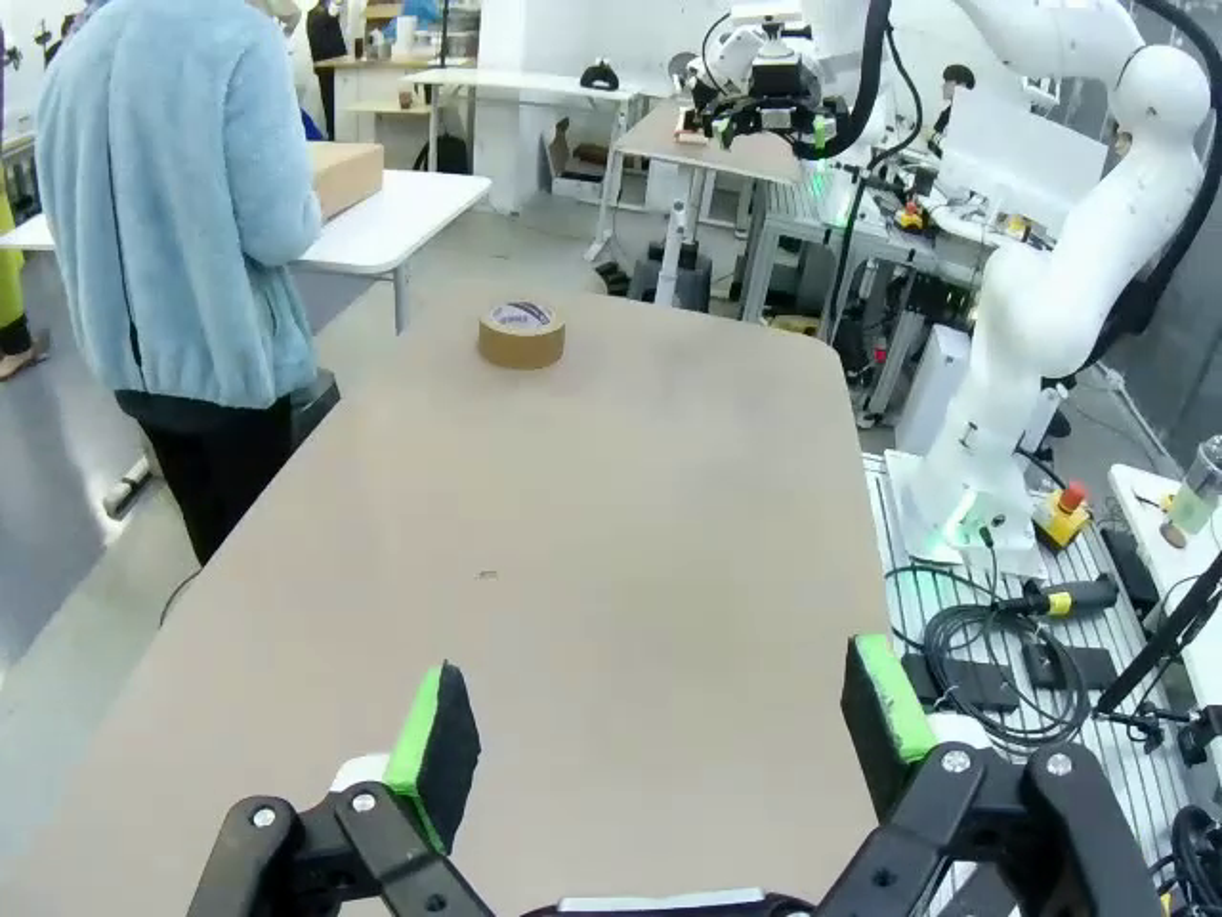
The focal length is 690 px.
- gripper opening for the tape roll @ (x=520, y=333) (cm): 10.4
- camera range to the tape roll @ (x=520, y=333) (cm): 81.6
- the fleece sleeve @ (x=270, y=167) or the box @ (x=346, y=170) farther away: box
